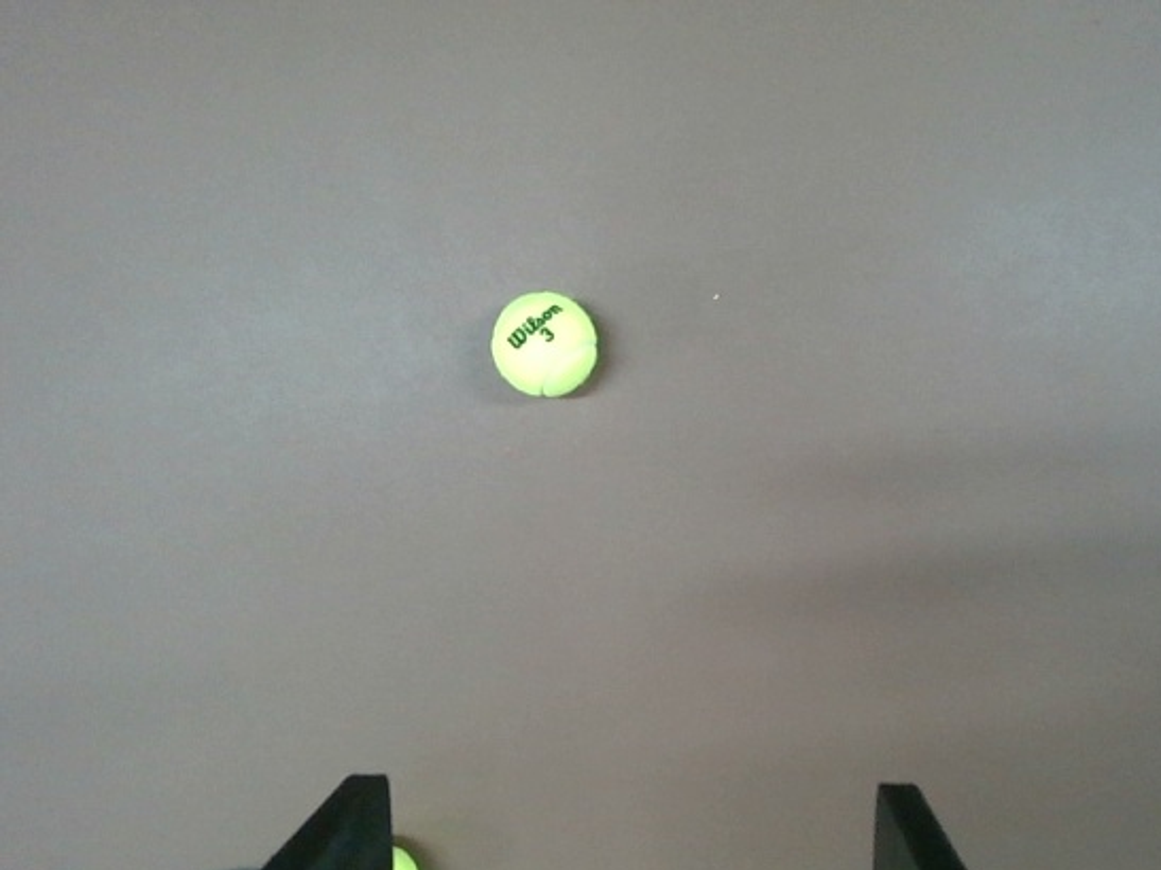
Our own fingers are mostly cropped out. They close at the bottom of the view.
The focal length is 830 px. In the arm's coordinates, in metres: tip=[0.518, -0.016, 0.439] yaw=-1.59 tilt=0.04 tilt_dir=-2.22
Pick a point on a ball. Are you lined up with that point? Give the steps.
Ball: at (544, 340)
Spot straight below the gripper: (651, 535)
Gap right in the picture ≈ -0.064 m
Gap up in the picture ≈ 0.134 m
Picture right, in the arm's axes = (cos(yaw), sin(yaw)) = (cos(-1.59), sin(-1.59)) = (-0.019, -1.000)
Picture up, in the arm's axes = (-sin(yaw), cos(yaw)) = (1.000, -0.019)
Move = gap right × picture right + gap up × picture up = -0.064 × (-0.019, -1.000) + 0.134 × (1.000, -0.019) = (0.135, 0.061) m
Target = tip + move = (0.518, -0.016) + (0.135, 0.061) = (0.653, 0.045) m
Length of the move = √(0.135² + 0.061²) = 0.148 m
Lined up (within 0.02 m)? 0.148 ≥ 0.02, so no
